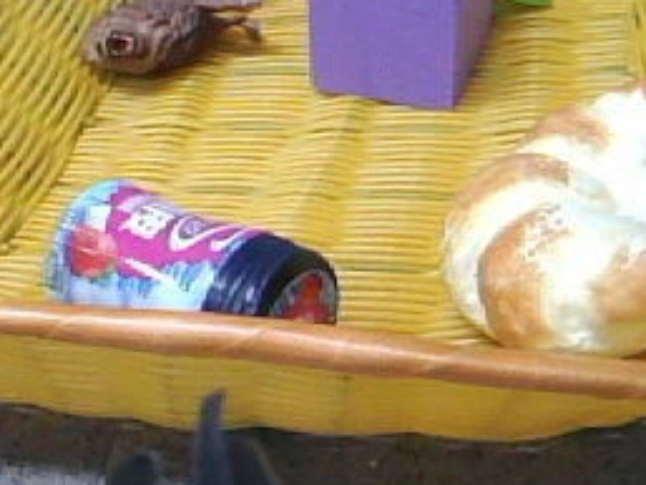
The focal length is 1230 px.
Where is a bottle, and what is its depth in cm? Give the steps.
Location: (187, 257)
Opposite edges: (55, 238), (328, 259)
Size in the image = sqrt((328 - 55)^2 + (259 - 238)^2) = 274 px
Physical size ≈ 8.1 cm
Depth = focal length * physical size / size in the image = 1230 * 8.1 / 274 = 36.4 cm
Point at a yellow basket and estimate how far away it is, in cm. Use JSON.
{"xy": [250, 348], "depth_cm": 29.6}
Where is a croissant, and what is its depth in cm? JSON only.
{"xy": [589, 222], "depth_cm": 32.8}
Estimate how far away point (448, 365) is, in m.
0.285
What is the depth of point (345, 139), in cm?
48.3
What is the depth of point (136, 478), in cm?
10.5
